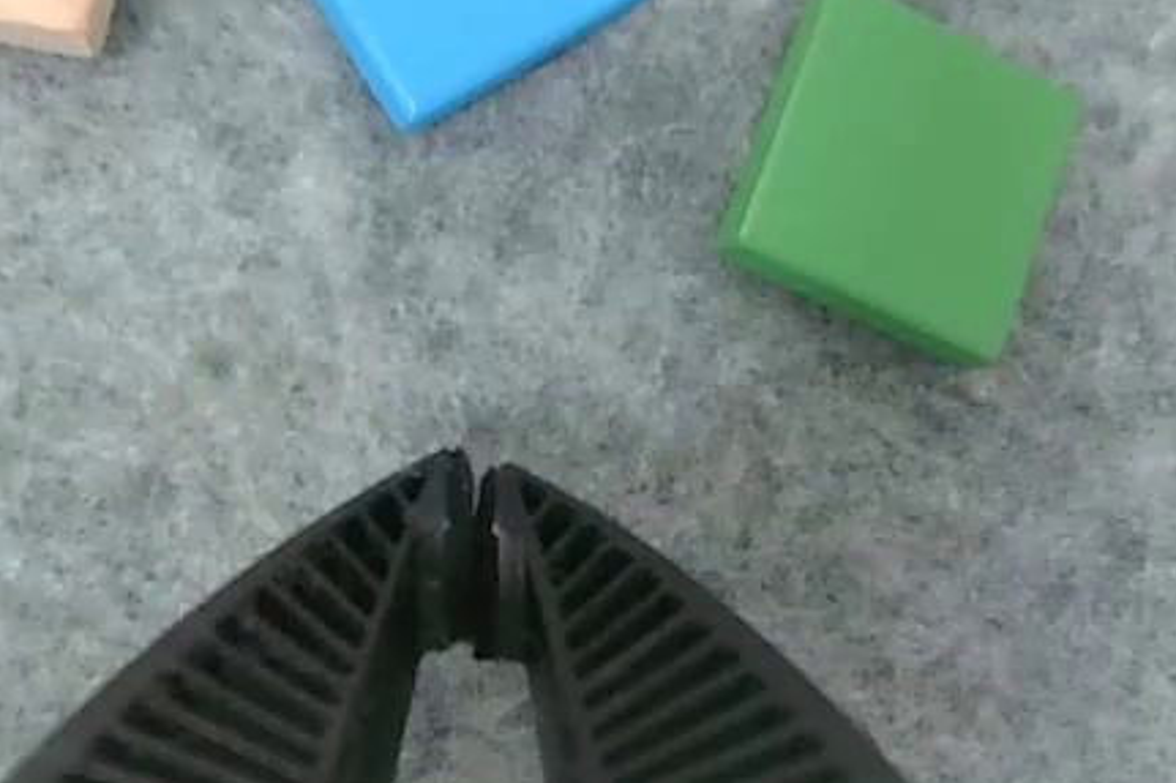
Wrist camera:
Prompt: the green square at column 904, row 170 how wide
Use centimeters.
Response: About 3.6 cm.

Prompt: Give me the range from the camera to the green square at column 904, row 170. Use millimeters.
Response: About 143 mm.

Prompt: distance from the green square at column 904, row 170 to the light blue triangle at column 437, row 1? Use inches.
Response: About 2.2 in.

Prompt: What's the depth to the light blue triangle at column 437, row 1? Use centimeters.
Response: About 13.5 cm.

